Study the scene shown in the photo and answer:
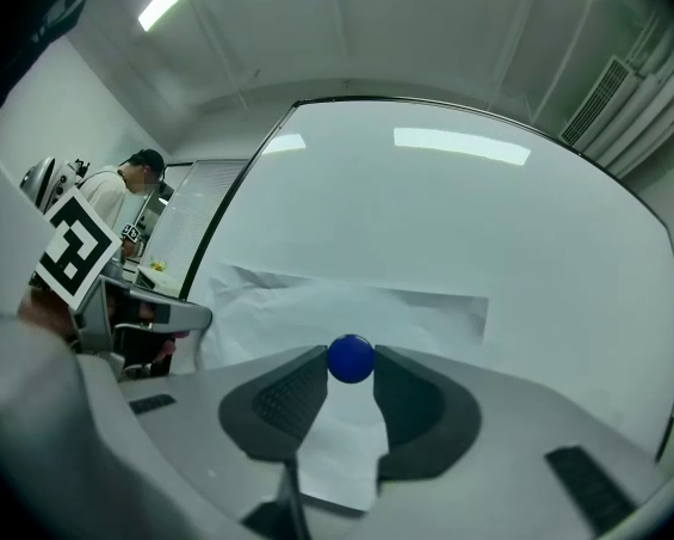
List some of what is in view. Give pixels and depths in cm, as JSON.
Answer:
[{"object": "blue magnet", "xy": [352, 359], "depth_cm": 10.6}, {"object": "paper", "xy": [326, 307], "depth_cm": 17.3}]

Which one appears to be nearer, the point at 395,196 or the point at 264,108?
the point at 395,196

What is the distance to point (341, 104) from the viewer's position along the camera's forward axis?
0.884ft

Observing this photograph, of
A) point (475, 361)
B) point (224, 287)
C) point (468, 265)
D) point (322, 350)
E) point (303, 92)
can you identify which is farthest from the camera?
point (303, 92)

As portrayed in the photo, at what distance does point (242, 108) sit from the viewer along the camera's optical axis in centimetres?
186.9

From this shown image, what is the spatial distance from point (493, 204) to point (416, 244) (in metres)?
0.11

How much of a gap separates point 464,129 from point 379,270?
0.27 metres

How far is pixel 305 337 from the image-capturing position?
0.17 meters

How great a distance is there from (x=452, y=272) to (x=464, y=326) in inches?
2.04

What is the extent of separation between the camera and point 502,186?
161 mm

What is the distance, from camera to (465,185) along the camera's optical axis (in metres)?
0.17

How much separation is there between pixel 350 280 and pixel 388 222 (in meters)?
0.07

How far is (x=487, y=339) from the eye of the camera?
130 mm

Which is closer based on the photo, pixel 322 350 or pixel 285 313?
pixel 322 350

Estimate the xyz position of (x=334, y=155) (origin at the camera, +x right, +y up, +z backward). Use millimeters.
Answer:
(-5, 162, -228)

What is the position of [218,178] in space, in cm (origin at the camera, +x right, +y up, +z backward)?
(-123.7, 92.1, -156.3)

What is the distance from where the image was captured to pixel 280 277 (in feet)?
0.63

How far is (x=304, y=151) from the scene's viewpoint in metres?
0.24
